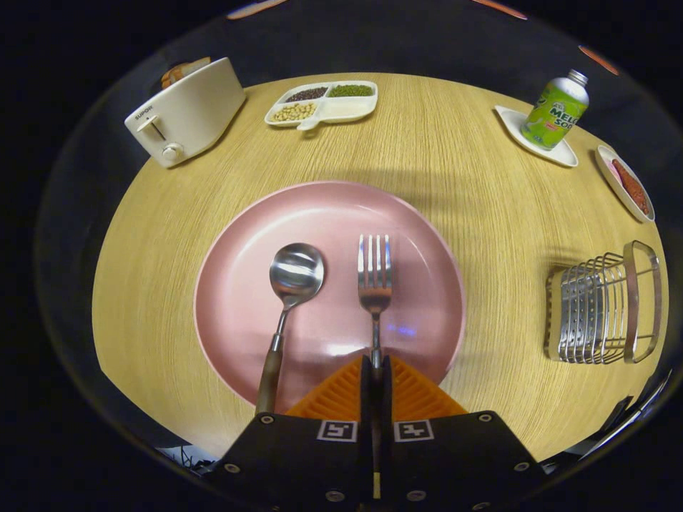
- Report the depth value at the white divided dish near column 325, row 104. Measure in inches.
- About 10.5 inches.
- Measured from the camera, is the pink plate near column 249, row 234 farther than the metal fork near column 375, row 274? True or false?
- True.
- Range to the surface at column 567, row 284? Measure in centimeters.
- About 12.0 centimeters.
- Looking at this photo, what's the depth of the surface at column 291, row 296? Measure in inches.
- About 6.9 inches.
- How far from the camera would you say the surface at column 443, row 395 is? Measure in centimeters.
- About 8.2 centimeters.
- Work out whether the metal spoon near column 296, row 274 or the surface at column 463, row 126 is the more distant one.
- The surface at column 463, row 126.
